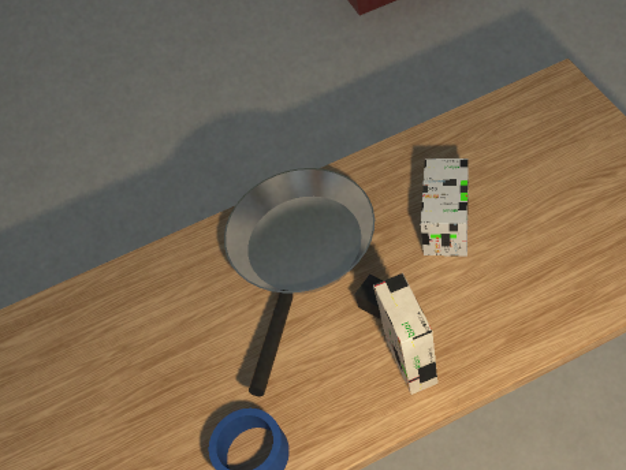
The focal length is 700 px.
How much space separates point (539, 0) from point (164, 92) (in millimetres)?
1331

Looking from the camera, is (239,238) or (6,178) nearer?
(239,238)

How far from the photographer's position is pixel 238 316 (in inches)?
42.53

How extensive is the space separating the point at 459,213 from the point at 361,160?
0.265 metres

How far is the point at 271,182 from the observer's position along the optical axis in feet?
3.848

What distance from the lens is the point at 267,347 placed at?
3.169 feet

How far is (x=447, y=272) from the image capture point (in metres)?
1.052

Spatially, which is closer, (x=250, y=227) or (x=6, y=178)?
(x=250, y=227)

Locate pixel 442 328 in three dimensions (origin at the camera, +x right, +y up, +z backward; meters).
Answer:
(0.188, -0.136, -0.999)

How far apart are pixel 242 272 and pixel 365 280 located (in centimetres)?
19.3

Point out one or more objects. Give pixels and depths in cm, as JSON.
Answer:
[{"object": "pan", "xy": [297, 242], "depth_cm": 113.5}, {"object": "box", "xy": [407, 332], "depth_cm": 82.8}]

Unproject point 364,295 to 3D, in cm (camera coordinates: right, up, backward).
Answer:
(7.5, -8.9, -101.0)

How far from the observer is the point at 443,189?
103.8 centimetres

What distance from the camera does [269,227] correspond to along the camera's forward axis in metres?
1.164

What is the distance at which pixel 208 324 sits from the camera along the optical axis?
1.082 meters

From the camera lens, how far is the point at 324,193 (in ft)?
3.856

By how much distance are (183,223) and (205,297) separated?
1.043 metres
